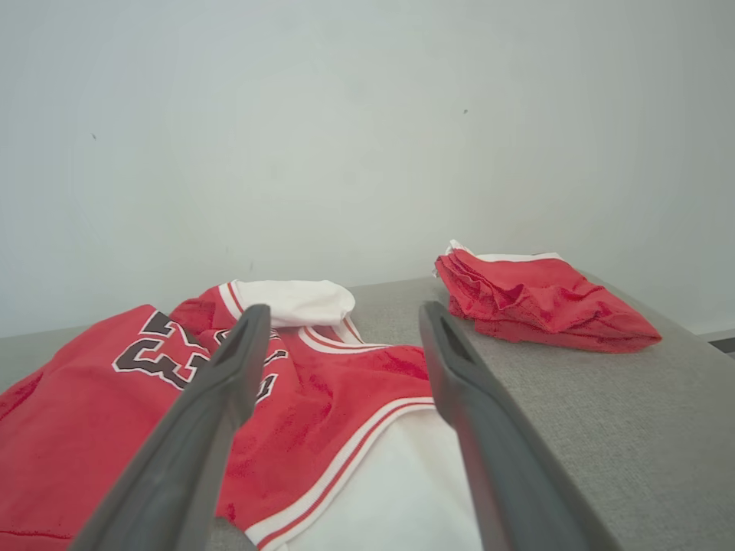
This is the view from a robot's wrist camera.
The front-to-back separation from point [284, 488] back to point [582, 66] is 38 cm.
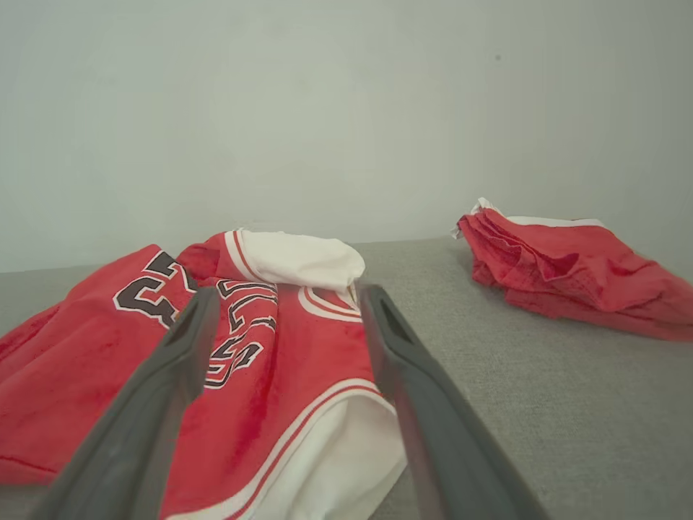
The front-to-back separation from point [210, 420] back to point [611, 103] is 37 cm.
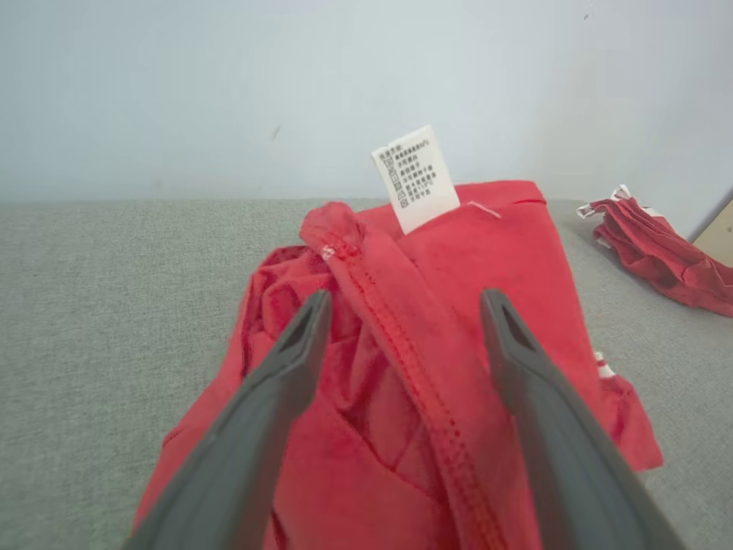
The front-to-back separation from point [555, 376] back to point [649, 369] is 17 cm.
